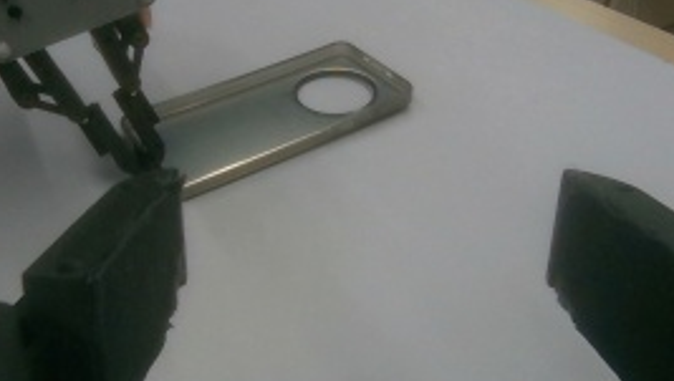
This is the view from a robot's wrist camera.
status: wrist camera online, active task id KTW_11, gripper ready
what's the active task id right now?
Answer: the active task id is KTW_11.
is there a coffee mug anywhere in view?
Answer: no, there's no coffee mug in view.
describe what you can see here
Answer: a clear phone case with a shiny metallic-looking edge and a round camera cutout is lying on a plain pale surface. another gripper with thin dark fingers reaches in from the upper left and is at one end of the case. two dark gripper jaws are open in the foreground, one on each side.
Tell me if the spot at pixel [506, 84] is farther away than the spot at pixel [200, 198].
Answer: Yes.
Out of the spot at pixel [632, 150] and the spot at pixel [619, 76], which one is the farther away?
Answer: The spot at pixel [619, 76].
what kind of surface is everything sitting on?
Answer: it's a plain, pale whitish-grey flat surface.
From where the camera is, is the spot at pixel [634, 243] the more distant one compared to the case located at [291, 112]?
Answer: No.
